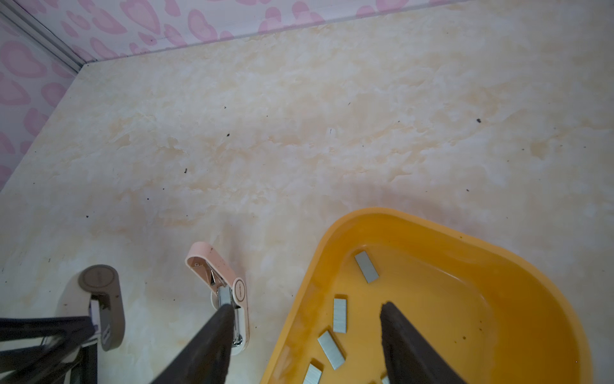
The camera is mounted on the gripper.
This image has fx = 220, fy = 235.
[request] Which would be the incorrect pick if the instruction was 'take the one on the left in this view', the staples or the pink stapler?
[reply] The staples
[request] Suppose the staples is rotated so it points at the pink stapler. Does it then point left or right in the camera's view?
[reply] Left
